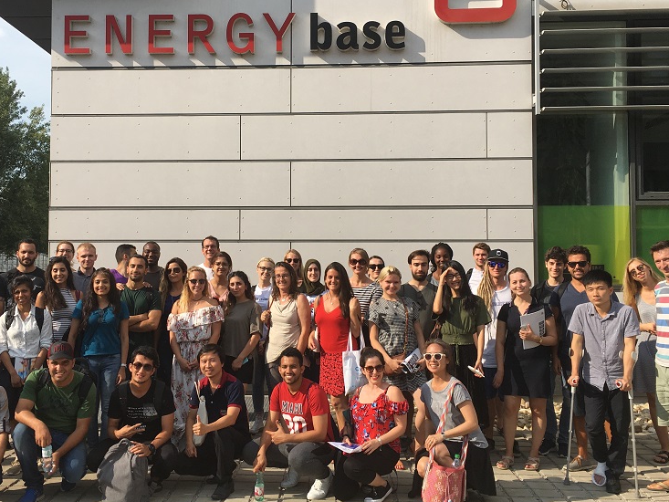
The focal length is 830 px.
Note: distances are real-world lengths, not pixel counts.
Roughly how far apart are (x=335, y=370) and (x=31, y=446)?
251cm

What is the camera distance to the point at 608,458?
261 inches

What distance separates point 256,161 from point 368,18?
221cm

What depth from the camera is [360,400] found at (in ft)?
20.8

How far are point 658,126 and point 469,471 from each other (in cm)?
605

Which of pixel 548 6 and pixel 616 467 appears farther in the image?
pixel 548 6

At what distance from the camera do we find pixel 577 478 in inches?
273

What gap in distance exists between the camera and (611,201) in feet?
34.1

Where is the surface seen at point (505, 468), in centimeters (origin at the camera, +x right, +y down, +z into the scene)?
(143, 183, 719)

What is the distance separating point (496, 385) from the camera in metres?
7.38

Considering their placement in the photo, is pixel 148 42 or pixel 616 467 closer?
pixel 616 467

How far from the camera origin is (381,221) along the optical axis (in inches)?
395

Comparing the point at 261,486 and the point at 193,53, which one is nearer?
the point at 261,486

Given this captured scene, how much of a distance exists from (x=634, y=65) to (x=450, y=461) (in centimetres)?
641

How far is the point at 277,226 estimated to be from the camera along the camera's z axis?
10.0 m

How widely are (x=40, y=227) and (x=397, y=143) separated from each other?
43.6 metres

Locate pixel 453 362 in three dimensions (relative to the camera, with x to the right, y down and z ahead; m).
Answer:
(0.98, 0.93, 7.03)

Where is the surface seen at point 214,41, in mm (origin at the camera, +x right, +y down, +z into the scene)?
(-1463, -2565, 10081)

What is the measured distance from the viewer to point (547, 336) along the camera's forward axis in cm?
728

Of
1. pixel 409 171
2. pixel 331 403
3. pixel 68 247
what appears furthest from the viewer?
pixel 409 171

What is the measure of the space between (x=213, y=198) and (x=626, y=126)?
5.13 m

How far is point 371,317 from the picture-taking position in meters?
7.24

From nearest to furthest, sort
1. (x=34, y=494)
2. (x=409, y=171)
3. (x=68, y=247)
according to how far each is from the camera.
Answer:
1. (x=34, y=494)
2. (x=68, y=247)
3. (x=409, y=171)
